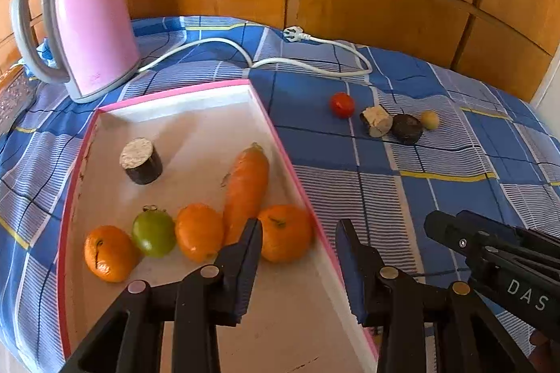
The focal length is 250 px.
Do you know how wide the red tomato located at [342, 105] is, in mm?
~32 millimetres
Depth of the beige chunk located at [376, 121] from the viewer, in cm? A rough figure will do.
~25 centimetres
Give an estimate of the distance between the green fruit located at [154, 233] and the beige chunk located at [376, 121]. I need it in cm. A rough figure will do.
~23 centimetres
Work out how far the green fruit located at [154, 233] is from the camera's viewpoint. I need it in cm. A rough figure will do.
~13 centimetres
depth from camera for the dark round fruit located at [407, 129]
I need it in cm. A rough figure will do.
~26 centimetres
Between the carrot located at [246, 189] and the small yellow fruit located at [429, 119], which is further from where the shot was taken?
the small yellow fruit
